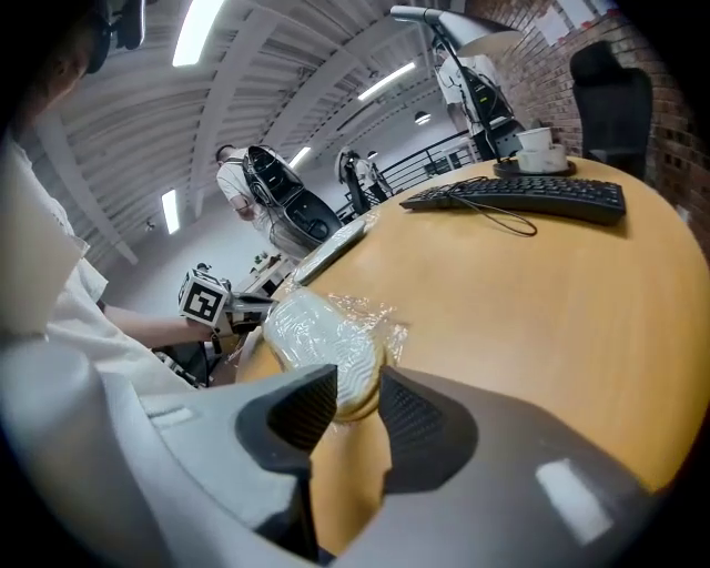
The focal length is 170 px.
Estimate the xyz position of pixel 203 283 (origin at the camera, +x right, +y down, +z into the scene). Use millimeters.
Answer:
(-237, -2, 206)

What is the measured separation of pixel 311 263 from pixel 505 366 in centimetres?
44.6

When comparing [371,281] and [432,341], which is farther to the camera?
[371,281]

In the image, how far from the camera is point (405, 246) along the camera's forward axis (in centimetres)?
27.4

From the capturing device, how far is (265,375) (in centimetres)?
21.1

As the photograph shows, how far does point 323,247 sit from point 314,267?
3.70 inches

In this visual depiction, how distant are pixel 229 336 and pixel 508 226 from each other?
454 millimetres

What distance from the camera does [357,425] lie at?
3.94 inches

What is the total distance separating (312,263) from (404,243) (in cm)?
26.1

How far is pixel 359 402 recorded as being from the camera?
0.104 metres

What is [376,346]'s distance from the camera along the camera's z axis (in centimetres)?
12.8

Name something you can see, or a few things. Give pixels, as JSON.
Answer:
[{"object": "bagged slipper", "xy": [327, 340]}]

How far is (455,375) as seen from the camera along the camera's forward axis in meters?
0.094

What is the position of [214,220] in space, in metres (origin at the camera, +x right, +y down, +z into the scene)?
(-3.351, -1.521, 3.111)

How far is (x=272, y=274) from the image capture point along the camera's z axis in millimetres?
1235

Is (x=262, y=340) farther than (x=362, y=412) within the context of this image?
Yes

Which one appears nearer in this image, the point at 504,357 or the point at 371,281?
the point at 504,357

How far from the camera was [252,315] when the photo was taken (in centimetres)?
28.6
